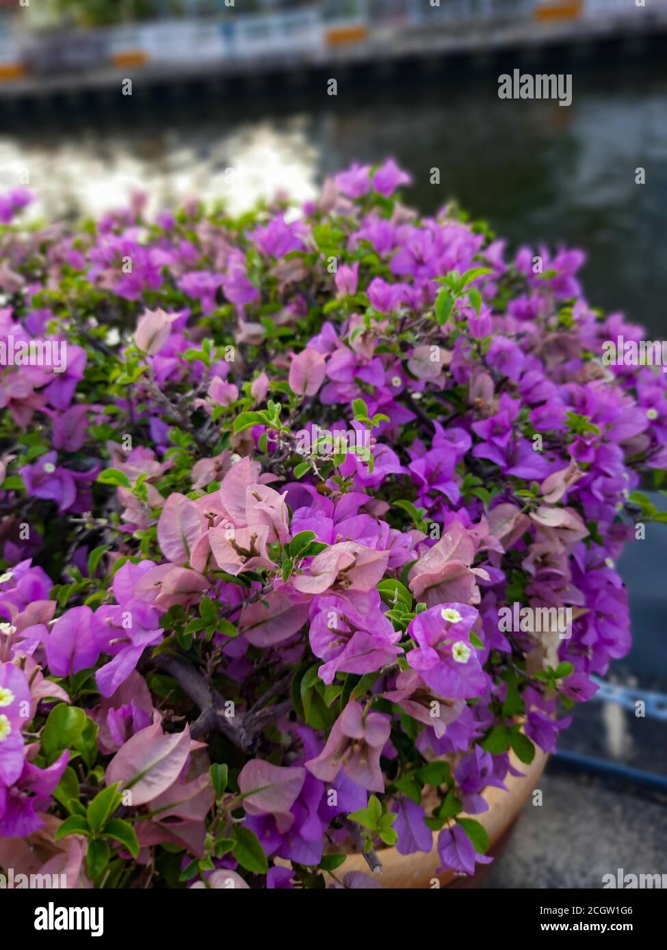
Which of these is closer to the viewer: the terracotta pot @ [491, 822] or the magenta flower @ [447, 650]?
Answer: The magenta flower
how far away is the green leaf @ [62, 728] from the camera in this shot
Answer: 60.0 cm
depth from camera for the surface at [380, 196]
Answer: 111.6 cm
Quick one: the surface at [548, 281] or the surface at [321, 582], which is farther out from the camera?
Answer: The surface at [548, 281]
